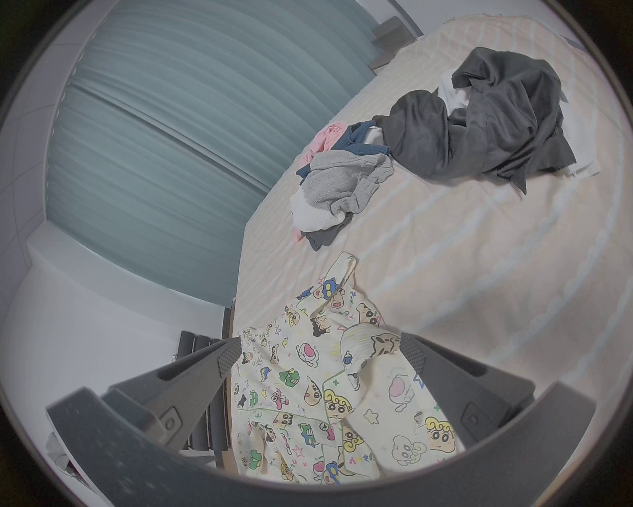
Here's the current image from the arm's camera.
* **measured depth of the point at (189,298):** 5.8 ft
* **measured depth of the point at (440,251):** 0.7 ft
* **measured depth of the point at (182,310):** 5.3 ft
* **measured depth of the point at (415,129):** 0.9 ft
